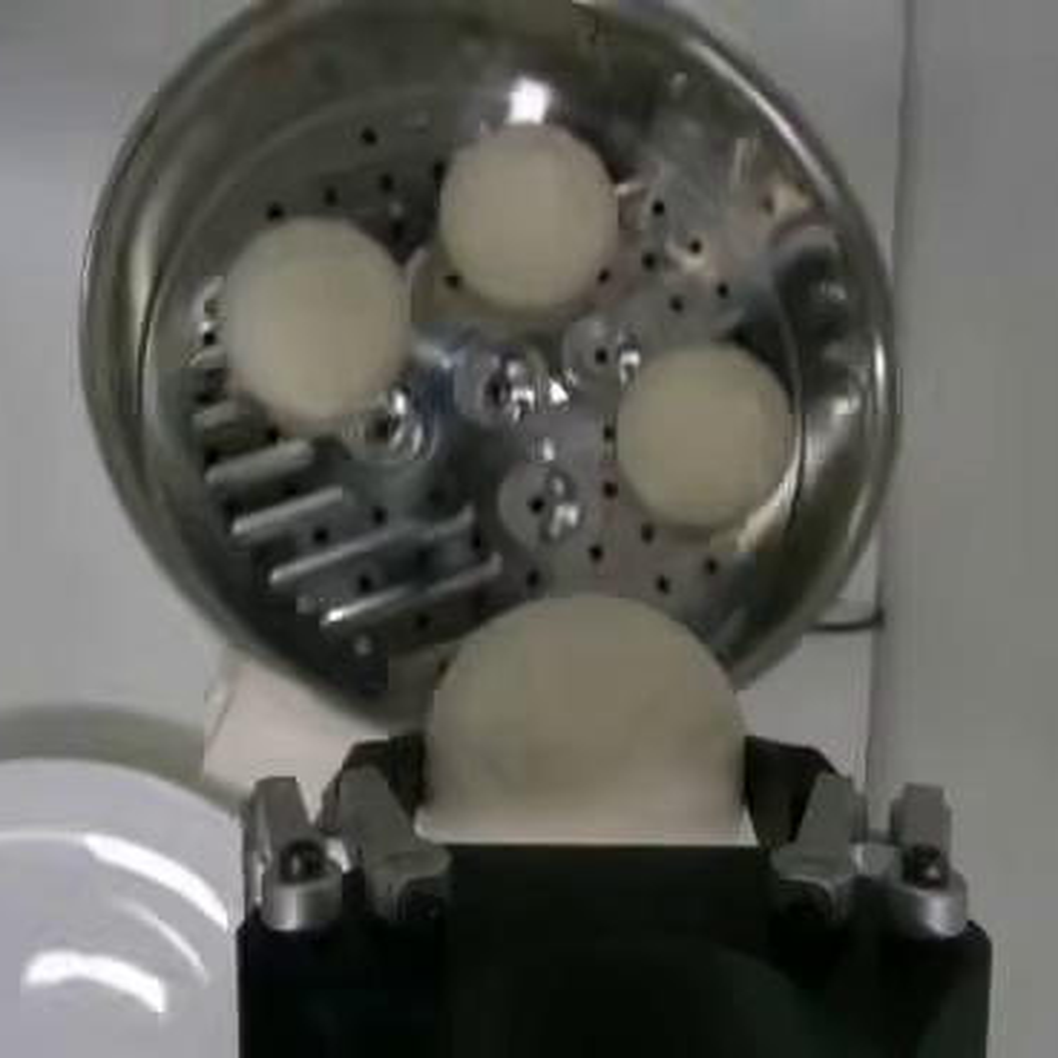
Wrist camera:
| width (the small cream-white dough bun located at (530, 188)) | 7.3 centimetres |
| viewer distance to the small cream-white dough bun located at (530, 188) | 37.8 centimetres |
